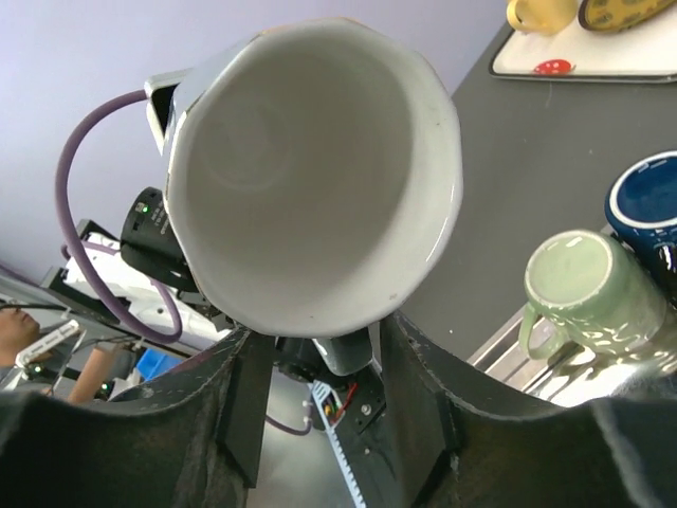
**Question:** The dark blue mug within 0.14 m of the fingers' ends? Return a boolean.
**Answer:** false

